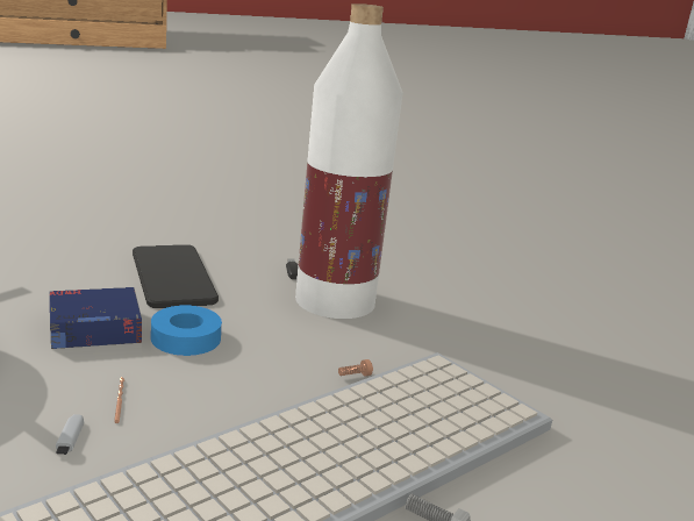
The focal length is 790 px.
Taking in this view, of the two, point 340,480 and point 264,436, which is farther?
point 264,436

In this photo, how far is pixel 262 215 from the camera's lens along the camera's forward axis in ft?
3.614

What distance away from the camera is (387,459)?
58.2 centimetres

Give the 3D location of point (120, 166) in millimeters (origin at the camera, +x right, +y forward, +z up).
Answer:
(-366, 1249, 151)

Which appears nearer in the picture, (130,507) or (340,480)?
(130,507)

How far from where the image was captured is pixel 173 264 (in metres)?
0.891

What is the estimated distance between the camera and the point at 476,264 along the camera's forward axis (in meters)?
1.013

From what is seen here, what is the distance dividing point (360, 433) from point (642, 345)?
383 millimetres

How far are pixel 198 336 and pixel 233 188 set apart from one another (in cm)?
51.7

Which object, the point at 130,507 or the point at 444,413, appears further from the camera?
the point at 444,413

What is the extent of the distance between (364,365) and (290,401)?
0.085 meters

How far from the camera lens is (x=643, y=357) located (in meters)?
0.821

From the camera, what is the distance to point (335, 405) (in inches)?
25.28

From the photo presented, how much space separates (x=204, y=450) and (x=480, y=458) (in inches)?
8.31

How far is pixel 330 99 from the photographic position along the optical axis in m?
0.749

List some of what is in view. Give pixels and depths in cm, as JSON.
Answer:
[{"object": "bolt", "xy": [357, 369], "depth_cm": 71.5}, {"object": "plug", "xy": [70, 434], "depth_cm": 57.9}, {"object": "phone", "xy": [173, 276], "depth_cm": 86.2}]

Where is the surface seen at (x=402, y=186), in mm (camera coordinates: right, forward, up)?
(91, 1304, 122)

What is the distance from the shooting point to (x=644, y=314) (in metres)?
0.923
